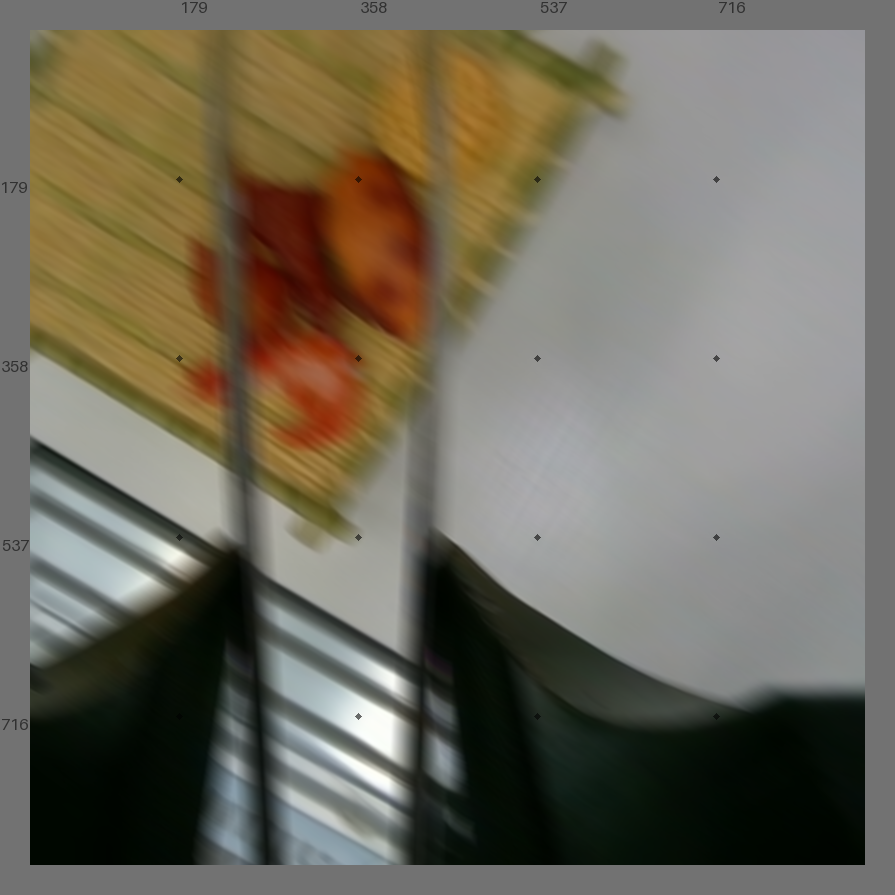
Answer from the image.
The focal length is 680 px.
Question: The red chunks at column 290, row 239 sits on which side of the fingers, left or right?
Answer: Left.

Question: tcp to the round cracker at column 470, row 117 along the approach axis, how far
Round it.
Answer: Approx. 19 centimetres.

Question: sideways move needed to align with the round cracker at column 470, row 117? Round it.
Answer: Right 5 centimetres.

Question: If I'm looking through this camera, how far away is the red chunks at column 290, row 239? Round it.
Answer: Approx. 27 centimetres.

